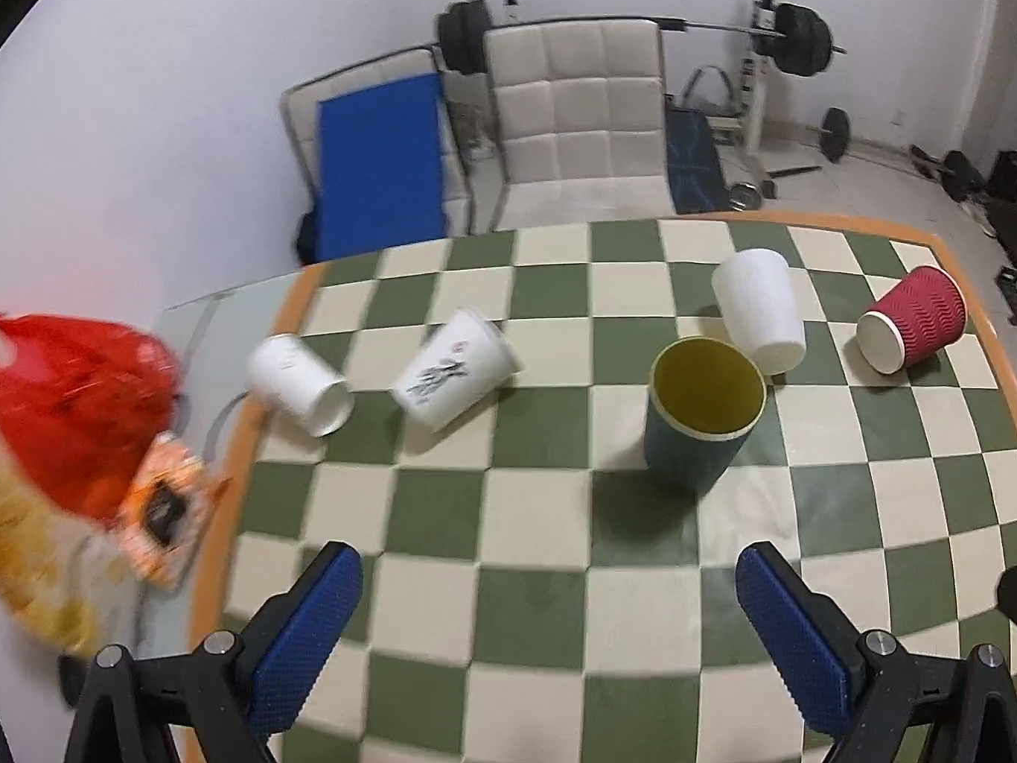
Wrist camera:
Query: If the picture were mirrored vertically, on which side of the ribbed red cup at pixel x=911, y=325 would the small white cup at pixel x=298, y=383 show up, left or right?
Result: left
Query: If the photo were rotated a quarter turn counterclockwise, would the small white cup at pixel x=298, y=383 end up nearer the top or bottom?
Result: bottom
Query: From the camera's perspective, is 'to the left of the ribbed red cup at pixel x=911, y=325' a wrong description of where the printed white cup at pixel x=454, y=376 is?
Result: no
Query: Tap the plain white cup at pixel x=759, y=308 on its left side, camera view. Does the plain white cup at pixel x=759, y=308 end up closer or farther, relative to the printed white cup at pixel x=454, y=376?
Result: farther
